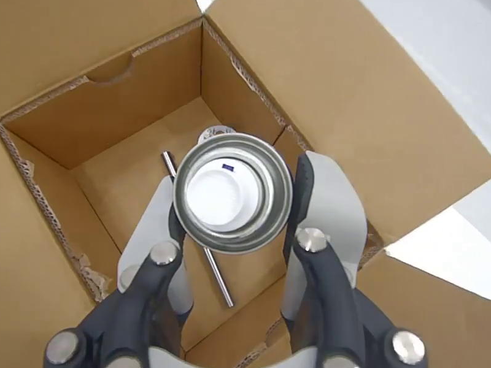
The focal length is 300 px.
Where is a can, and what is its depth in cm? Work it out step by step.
Pixel: (232, 184)
Endpoints: (232, 134), (232, 253)
Size in pixels = 253 - 134 = 119 px
True size ≈ 3.9 cm
Depth = focal length × true size / size in pixels = 300 × 3.9 / 119 = 9.8 cm
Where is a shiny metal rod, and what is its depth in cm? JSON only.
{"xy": [167, 157], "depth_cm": 40.9}
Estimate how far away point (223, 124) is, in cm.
45.0
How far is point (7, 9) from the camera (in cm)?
22.3
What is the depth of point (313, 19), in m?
0.282
